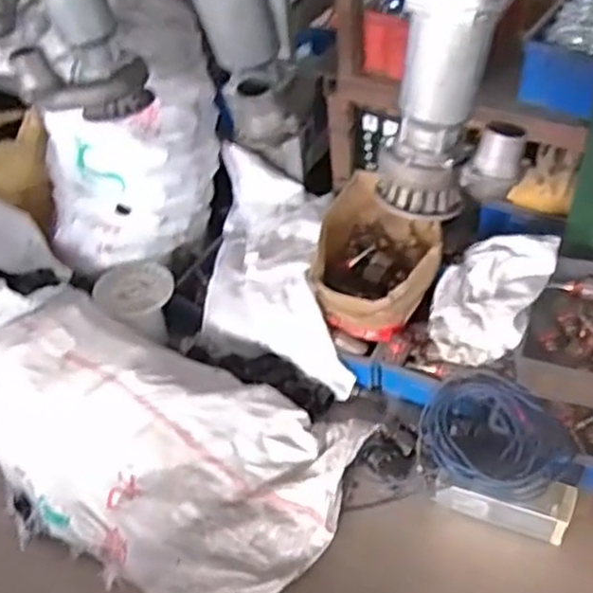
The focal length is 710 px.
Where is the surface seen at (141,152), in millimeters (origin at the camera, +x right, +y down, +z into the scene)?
(-380, -349, 1856)

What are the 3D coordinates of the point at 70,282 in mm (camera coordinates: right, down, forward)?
(-594, -29, 1954)

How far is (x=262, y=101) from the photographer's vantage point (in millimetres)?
1315

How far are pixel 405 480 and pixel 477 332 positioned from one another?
1.335 ft

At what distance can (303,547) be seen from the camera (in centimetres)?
152.2

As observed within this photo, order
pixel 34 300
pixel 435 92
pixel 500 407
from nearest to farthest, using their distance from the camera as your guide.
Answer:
pixel 435 92
pixel 500 407
pixel 34 300

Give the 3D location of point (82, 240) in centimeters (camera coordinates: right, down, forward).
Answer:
(-55.9, -14.1, 195.7)

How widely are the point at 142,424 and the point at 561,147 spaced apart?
1.189 m

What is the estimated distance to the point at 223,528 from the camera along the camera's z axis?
1.518m

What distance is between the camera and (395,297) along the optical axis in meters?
1.682

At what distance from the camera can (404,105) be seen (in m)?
1.206

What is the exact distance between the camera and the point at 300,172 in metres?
2.093

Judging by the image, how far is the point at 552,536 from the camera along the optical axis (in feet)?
4.804

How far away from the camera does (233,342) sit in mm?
1959

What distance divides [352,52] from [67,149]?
75.4cm

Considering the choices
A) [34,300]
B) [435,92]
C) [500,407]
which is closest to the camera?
[435,92]

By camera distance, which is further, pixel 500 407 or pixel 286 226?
pixel 286 226

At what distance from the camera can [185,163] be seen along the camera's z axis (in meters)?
1.921

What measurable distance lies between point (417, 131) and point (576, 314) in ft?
2.123

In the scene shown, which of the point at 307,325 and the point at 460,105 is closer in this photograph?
the point at 460,105

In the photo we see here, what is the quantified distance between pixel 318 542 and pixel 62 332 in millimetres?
780

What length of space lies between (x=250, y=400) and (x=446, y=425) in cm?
47.2

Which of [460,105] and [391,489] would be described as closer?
[460,105]
